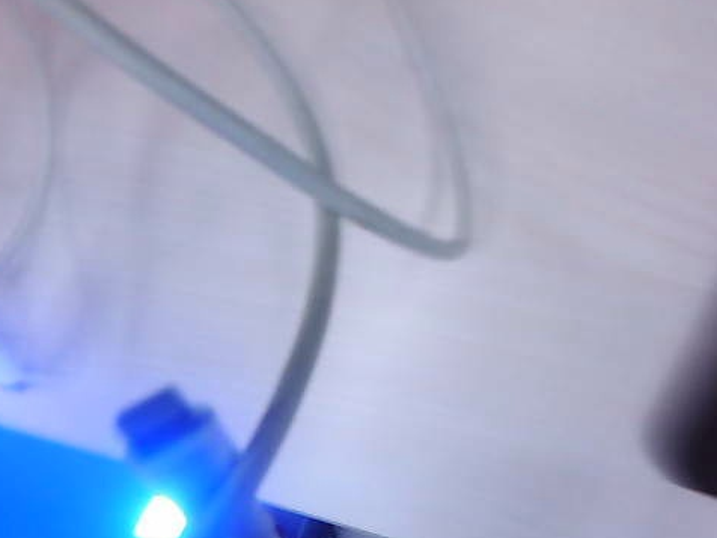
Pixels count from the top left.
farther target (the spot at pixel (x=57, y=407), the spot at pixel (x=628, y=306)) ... spot at pixel (x=57, y=407)
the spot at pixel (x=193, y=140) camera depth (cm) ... 17.8
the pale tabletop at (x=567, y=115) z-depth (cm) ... 16.2
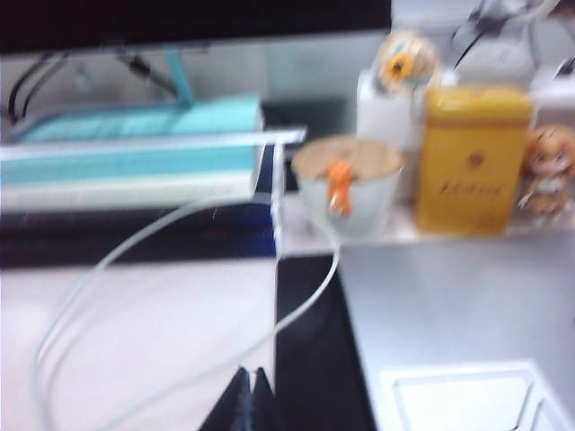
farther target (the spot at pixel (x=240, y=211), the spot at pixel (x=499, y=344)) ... spot at pixel (x=240, y=211)
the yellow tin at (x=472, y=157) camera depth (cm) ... 36.2
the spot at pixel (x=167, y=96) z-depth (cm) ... 52.3
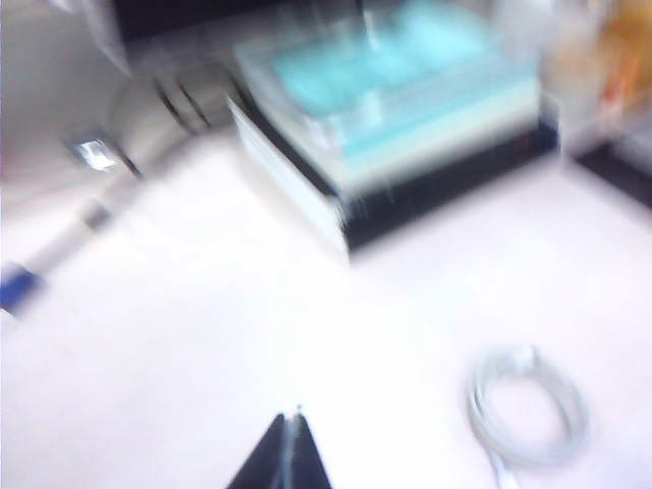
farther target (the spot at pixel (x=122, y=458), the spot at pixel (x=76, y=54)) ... spot at pixel (x=76, y=54)
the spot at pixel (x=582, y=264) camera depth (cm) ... 41.4
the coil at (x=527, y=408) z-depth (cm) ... 32.5
